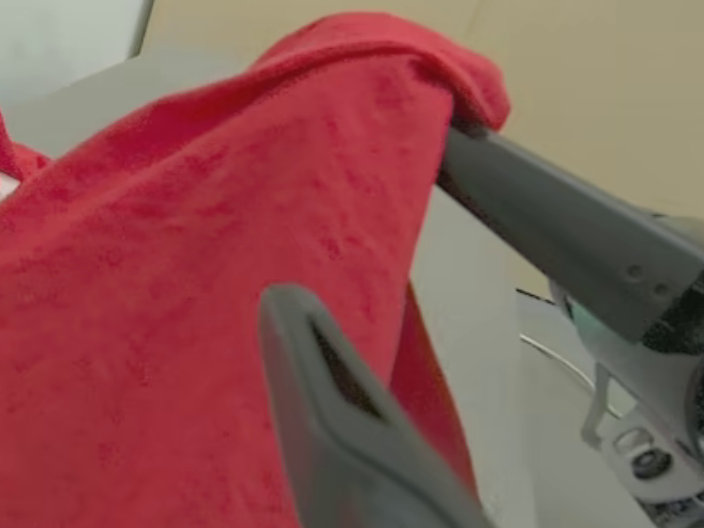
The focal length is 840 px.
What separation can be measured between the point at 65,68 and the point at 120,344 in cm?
137.9

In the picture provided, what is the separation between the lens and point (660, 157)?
68.45 inches

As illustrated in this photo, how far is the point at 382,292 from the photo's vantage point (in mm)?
178

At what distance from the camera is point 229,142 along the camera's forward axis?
0.185 metres

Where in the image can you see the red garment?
(140, 416)

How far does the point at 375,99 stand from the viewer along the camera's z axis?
0.189 metres

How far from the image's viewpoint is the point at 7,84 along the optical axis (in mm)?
1202

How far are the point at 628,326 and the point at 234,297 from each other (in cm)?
8.2

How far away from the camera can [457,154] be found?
0.207 meters

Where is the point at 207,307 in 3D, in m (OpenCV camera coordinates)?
(-0.029, 0.009, 0.175)

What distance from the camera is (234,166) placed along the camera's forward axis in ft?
0.601

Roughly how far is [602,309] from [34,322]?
0.121 metres

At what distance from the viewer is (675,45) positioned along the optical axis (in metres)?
1.664

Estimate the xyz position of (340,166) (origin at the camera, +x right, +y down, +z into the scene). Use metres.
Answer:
(-0.003, -0.021, 0.183)

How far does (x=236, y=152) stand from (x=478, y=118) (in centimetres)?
5.6
